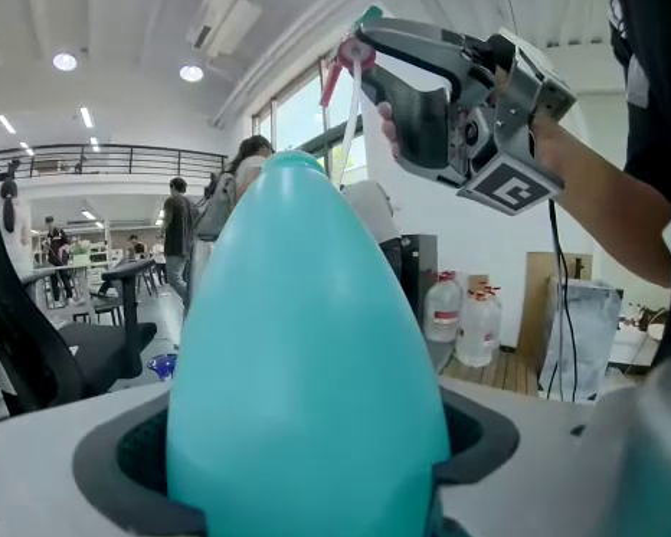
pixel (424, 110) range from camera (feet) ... 0.5
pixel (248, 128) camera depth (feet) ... 15.7
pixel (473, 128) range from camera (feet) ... 0.5
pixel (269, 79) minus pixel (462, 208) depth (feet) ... 5.4
